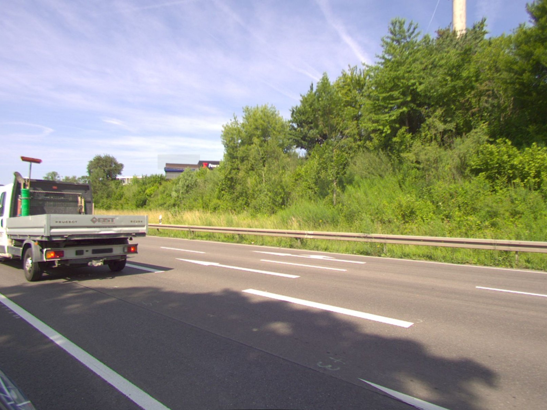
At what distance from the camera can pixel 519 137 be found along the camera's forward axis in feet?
69.7

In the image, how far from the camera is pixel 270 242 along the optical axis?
17.2 metres

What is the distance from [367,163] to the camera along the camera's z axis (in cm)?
2528

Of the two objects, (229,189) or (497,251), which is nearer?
(497,251)

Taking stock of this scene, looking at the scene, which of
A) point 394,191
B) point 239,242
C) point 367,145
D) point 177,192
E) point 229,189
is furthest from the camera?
point 177,192

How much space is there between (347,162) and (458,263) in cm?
1718

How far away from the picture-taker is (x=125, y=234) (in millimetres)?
7509

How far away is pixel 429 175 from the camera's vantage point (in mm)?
19442

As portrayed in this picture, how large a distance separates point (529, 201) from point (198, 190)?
37.6 m

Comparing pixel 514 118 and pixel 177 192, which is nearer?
pixel 514 118

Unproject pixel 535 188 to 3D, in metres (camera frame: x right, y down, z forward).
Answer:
(12.76, -0.79, 16.88)

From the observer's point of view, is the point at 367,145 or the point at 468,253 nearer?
the point at 468,253

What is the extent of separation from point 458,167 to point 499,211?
8323mm

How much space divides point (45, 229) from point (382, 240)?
10.6m

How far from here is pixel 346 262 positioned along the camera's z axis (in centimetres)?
1077

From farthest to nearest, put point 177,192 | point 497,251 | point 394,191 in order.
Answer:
point 177,192, point 394,191, point 497,251

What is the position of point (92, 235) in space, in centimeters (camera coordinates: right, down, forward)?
(-372, 61, 693)

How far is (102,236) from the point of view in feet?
23.4

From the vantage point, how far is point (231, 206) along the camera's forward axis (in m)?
36.9

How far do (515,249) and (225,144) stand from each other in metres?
42.0

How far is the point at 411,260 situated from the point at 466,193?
8.70m

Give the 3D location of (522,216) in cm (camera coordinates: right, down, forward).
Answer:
(1147, 51, 1596)

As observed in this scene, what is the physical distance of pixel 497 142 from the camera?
18.5 meters
